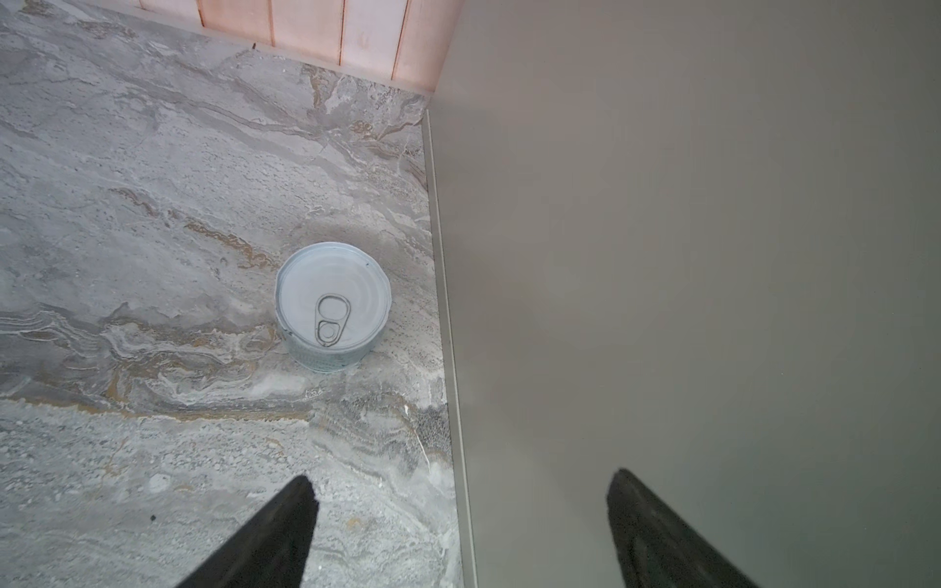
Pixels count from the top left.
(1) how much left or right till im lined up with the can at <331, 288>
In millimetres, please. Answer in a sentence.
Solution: Seen from the wrist camera, the can at <331, 288> is offset from the fingertips by 85 millimetres left.
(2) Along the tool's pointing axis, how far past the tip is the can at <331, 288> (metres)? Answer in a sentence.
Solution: Along the gripper's pointing direction, the can at <331, 288> lies ahead of the fingertips by 0.144 metres.
